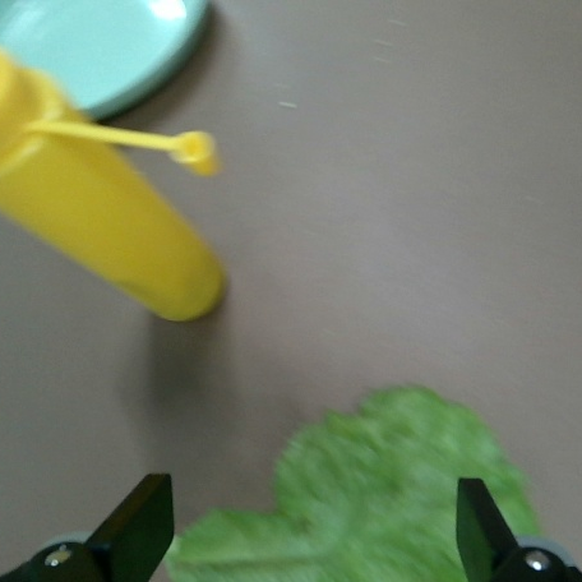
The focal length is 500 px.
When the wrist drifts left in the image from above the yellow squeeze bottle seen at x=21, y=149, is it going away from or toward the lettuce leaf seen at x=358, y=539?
away from
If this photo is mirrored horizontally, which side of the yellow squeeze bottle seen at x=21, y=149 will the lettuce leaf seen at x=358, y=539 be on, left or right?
left
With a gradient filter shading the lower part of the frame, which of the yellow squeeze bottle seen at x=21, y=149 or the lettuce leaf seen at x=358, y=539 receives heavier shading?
the lettuce leaf
